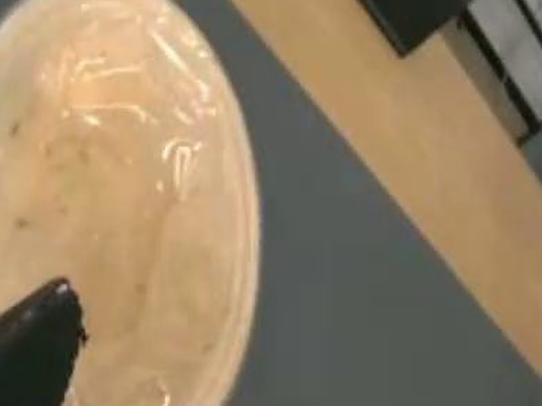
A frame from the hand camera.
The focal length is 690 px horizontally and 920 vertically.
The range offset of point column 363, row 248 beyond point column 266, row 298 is 101 mm.
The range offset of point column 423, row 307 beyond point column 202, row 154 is 218 mm.
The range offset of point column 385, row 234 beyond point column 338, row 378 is 103 mm.
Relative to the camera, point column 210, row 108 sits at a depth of 378 mm.
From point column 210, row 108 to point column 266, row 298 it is 115 mm.
